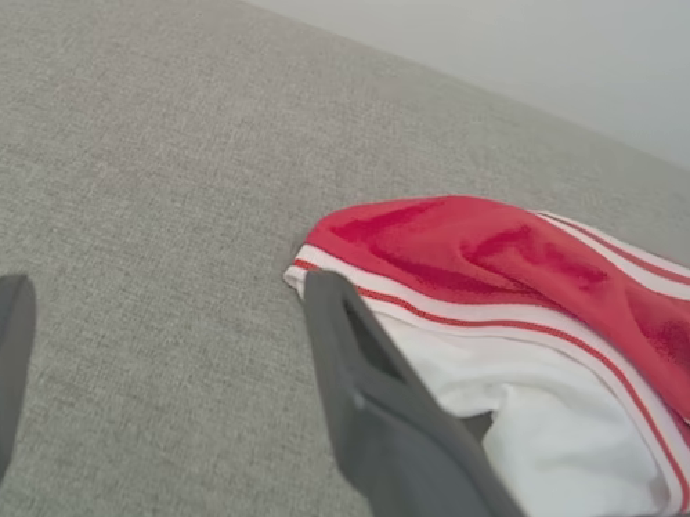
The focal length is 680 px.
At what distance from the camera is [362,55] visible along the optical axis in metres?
0.42

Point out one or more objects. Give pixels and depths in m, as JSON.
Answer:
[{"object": "garment", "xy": [678, 367], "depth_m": 0.230}]

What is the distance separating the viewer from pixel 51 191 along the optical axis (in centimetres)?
25.0

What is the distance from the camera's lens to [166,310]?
0.23 metres

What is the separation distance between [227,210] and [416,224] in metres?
0.07

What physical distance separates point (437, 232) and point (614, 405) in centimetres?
7.1

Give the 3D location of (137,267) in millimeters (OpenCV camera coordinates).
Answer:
(-74, 4, 238)

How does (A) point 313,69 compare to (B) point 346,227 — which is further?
(A) point 313,69

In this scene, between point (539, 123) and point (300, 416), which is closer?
point (300, 416)

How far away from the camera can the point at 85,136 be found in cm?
27.7

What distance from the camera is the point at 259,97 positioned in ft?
1.10

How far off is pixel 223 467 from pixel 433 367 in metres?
0.07

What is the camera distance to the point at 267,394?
0.740 ft

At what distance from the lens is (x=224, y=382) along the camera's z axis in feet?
0.73

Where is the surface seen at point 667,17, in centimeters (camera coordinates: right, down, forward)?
(26.5, -20.3, 61.6)

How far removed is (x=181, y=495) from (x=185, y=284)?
2.90 inches

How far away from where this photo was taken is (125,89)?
1.012 feet

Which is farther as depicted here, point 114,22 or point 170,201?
point 114,22
